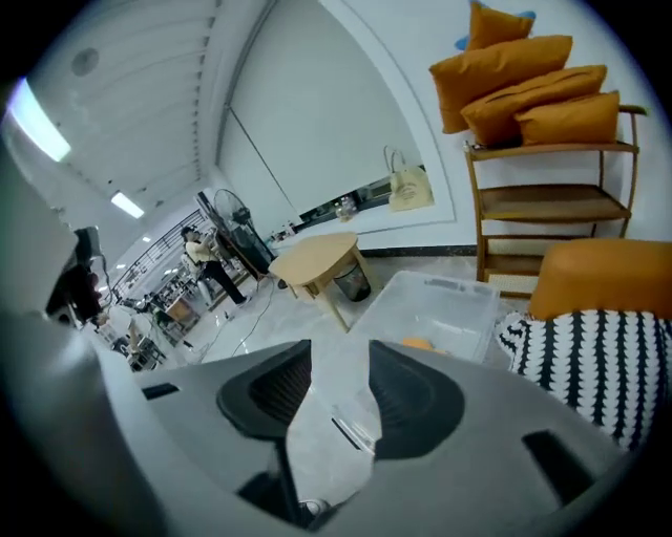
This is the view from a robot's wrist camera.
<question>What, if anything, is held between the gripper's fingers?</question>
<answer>The gripper isn't holding anything; its fingers are open and empty.</answer>
<question>Estimate how far from the lens pixel (450, 249) is. Report lengths in mm.</question>
<answer>935 millimetres.</answer>
<question>How far off is the bin at (452, 305) from whoever took this picture? Report lengths in mm.</question>
<answer>548 millimetres.</answer>
<question>Depth reading at pixel (384, 294)? Report lengths in mm.</question>
<answer>653 millimetres.</answer>
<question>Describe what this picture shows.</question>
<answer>A wide-angle view from a gripper shows a bright indoor room with a wooden table, a clear plastic container, a rack piled with orange cushions, a fan, and a person standing in the background.</answer>
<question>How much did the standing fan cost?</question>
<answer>Can't tell from the photo.</answer>
